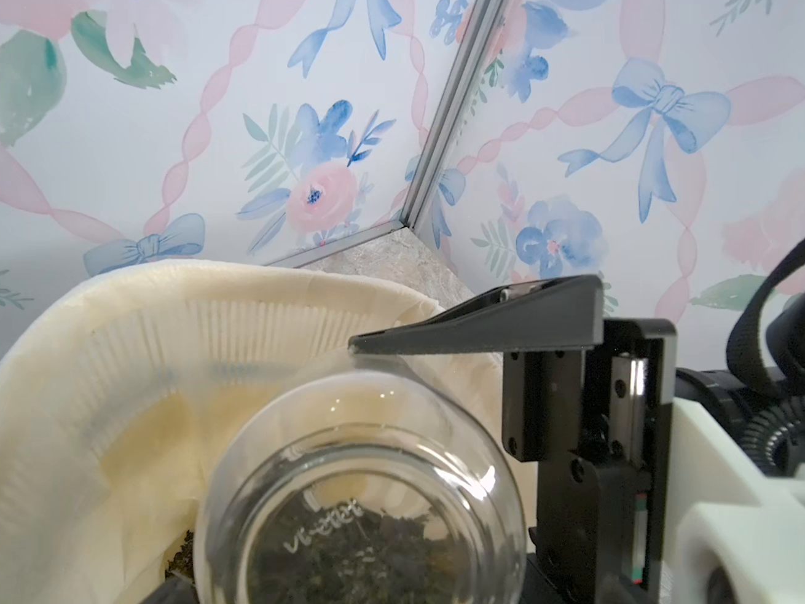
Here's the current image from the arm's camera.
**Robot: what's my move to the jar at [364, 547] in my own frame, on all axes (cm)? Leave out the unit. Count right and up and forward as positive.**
(-0.7, 1.1, 0.3)

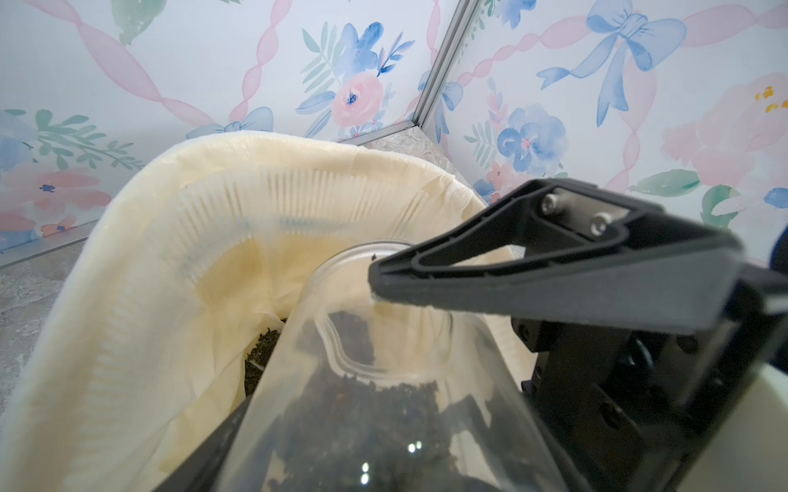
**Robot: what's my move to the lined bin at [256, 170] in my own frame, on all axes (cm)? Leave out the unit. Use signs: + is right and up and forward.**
(-9.4, 4.7, 13.8)

